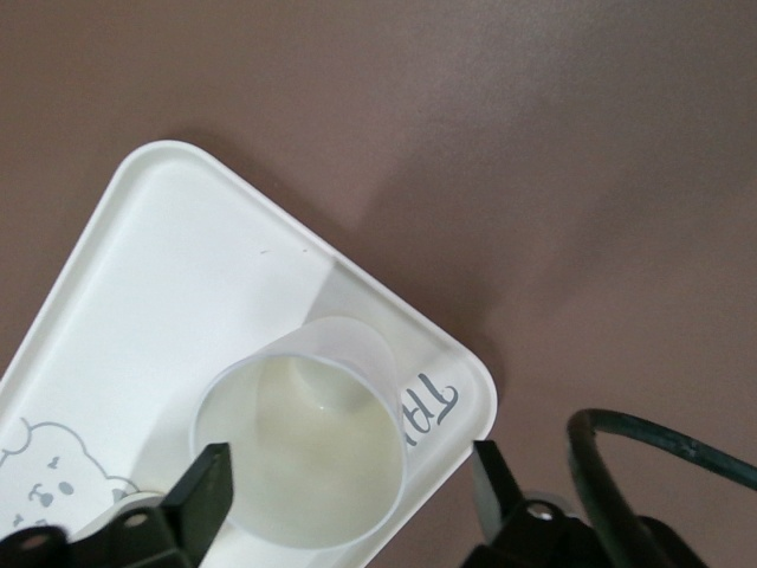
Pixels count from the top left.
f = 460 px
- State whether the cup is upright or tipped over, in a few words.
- Upright
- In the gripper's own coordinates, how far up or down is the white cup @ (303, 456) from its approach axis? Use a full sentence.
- The vertical component of the white cup @ (303, 456)'s offset from the gripper axis, in the wrist image, is 20 mm down.
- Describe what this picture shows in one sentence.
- A white cup sits on a white tray with a cartoon animal drawing, on a plain brown surface, with black gripper parts and a dark cable in the foreground.
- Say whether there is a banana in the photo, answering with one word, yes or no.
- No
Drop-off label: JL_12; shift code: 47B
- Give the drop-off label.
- JL_12
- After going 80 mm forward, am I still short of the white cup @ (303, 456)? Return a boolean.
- false
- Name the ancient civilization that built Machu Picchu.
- The Inca
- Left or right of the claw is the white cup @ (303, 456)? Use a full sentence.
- Horizontally, the white cup @ (303, 456) is offset from the gripper to the left.
